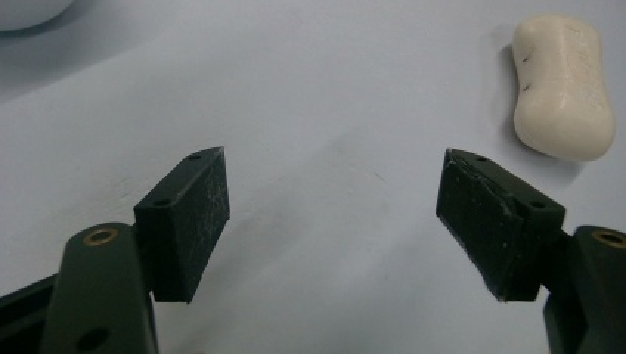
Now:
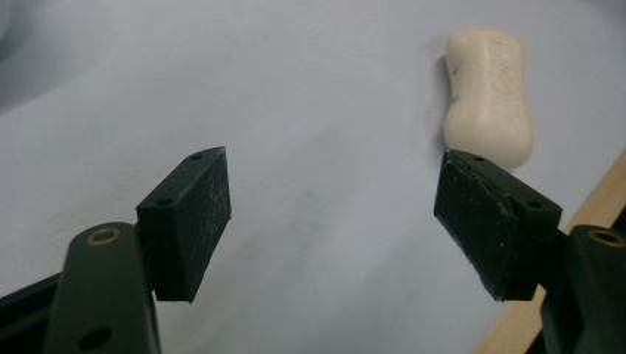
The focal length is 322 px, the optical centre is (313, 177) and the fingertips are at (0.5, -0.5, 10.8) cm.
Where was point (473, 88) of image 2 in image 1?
[549, 75]
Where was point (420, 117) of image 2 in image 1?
[486, 105]
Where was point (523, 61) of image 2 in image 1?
[600, 49]
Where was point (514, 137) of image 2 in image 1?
[596, 126]
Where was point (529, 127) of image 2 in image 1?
[611, 116]
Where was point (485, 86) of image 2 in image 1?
[564, 73]
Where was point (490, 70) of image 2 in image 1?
[569, 57]
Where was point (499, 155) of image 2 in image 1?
[579, 144]
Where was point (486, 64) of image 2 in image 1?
[564, 51]
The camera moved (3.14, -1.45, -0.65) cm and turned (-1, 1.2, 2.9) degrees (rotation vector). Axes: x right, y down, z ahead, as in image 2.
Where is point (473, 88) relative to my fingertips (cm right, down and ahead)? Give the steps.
Same point in image 1: (549, 75)
Lens distortion: small
Without the rotation = (549, 75) rotated by (1, -1.2, -2.9) degrees = (535, 59)
Shift in x = 535 - 473 = 62 px
Pixels from centre = 535 - 313 = 222 px
Depth = (focal length * move right - pixels from centre * move ahead) / shift = (322 * 3.14 - 222 * (-0.65)) / 62 = (1011.08 - (-144.3)) / 62 = 1155.38 / 62 = 18.6 cm
Right of the camera = (x - centre x) * depth / focal length = (473 - 313) * 18.6 / 322 = 9.2 cm
Down from the camera = (y - centre y) * depth / focal length = (88 - 177) * 18.6 / 322 = -5.1 cm
From the fingertips = (right, down, depth) - fingertips = (9.2, -5.1, 18.6) - (0.5, -0.5, 10.8) = (8.7, -4.6, 7.8) cm
Between the fingers? no
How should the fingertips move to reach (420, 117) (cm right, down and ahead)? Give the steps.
Same point in image 1: (486, 105)
Lens distortion: small
Without the rotation = (486, 105) rotated by (1, -1.2, -2.9) degrees = (474, 91)
Shift in x = 474 - 420 = 54 px
Pixels from centre = 474 - 313 = 161 px
Depth = (focal length * move right - pixels from centre * move ahead) / shift = (322 * 3.14 - 161 * (-0.65)) / 54 = (1011.08 - (-104.65)) / 54 = 1115.73 / 54 = 20.7 cm
Right of the camera = (x - centre x) * depth / focal length = (420 - 313) * 20.7 / 322 = 6.9 cm
Down from the camera = (y - centre y) * depth / focal length = (117 - 177) * 20.7 / 322 = -3.9 cm
From the fingertips = (right, down, depth) - fingertips = (6.9, -3.9, 20.7) - (0.5, -0.5, 10.8) = (6.4, -3.4, 9.9) cm
Between the fingers? no
